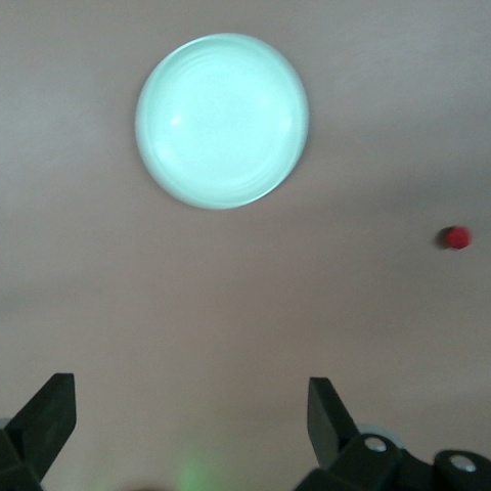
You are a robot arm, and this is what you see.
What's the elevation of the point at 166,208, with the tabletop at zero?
0.0 inches.
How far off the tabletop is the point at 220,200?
0.7 inches.
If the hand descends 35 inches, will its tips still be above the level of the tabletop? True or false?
False.
